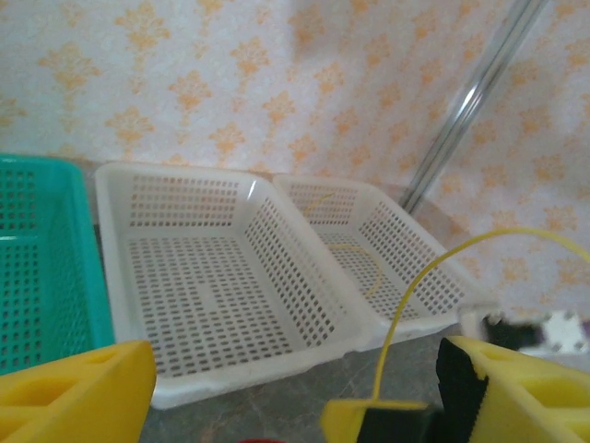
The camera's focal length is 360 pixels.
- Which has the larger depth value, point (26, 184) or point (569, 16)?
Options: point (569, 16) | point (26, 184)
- point (569, 16)
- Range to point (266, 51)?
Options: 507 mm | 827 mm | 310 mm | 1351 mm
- 507 mm
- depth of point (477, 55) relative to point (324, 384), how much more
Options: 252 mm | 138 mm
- 252 mm
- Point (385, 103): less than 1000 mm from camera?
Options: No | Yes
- Yes
